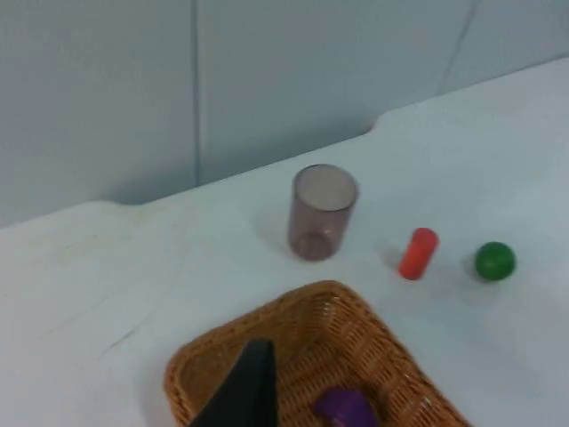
- how much farther point (551, 261) is than point (76, 325) (cm): 11.8
- farther from camera (point (439, 93) vs point (204, 395)): point (439, 93)
- front-most of point (336, 361), point (320, 138): point (336, 361)
